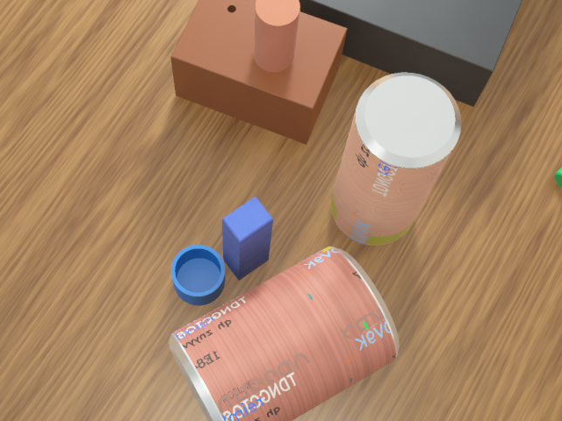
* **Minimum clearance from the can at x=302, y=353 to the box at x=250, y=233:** 1.7cm
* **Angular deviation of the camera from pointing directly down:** 20 deg
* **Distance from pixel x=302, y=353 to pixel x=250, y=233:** 6.9cm
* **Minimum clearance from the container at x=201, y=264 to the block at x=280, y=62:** 9.5cm
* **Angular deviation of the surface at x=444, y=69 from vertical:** 0 deg
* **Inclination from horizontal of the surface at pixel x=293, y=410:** 70 deg
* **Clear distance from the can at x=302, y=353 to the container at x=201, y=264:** 1.6cm
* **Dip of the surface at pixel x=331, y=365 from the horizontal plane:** 43 deg
